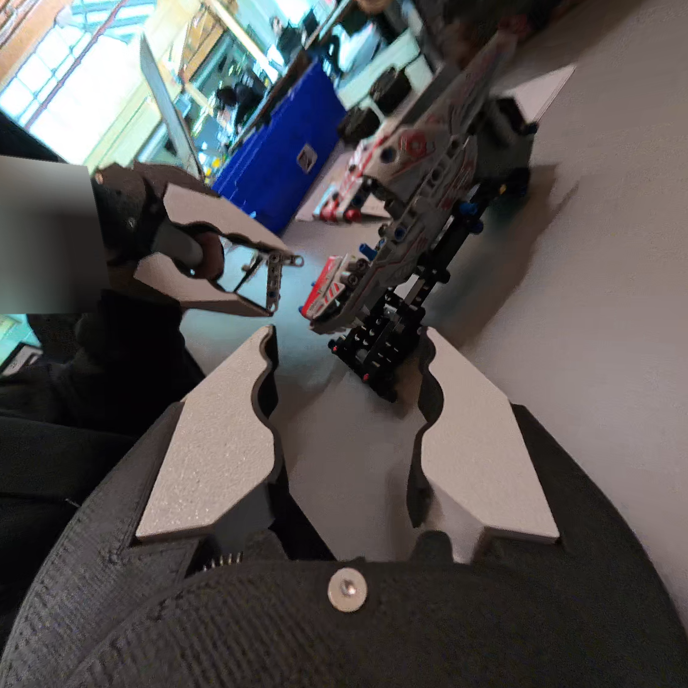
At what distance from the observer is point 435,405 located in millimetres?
96

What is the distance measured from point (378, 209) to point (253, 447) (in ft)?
1.028

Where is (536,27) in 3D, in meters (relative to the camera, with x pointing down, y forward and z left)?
(-0.274, 0.301, -0.167)

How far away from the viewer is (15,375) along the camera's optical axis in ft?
1.278

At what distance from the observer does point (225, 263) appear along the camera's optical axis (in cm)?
83.9

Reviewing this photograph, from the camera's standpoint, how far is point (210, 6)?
155.08 inches

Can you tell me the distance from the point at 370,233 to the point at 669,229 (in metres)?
0.240

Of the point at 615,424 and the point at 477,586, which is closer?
the point at 477,586

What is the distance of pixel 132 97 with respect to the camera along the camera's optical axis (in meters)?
5.037

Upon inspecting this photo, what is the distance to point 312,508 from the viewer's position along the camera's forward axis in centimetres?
20.2

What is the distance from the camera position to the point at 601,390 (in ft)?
0.416

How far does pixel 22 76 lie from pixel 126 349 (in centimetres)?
650.7

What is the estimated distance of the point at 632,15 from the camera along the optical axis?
0.227 m

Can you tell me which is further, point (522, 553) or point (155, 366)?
point (155, 366)

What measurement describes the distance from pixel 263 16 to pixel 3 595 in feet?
21.190

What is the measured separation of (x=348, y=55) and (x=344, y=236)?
20.225 feet

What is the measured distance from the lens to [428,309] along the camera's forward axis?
0.221 metres

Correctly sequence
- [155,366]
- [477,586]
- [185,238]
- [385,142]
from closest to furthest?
[477,586] < [385,142] < [185,238] < [155,366]

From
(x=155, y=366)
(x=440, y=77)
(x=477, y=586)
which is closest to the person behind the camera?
(x=477, y=586)

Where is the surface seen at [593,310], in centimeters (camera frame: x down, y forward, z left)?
(-1.4, 14.5, -10.8)

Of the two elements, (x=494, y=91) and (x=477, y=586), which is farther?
(x=494, y=91)

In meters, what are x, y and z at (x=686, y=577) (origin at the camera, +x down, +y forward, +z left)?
(0.065, 0.088, -0.095)

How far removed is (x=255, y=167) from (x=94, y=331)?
14.39 inches
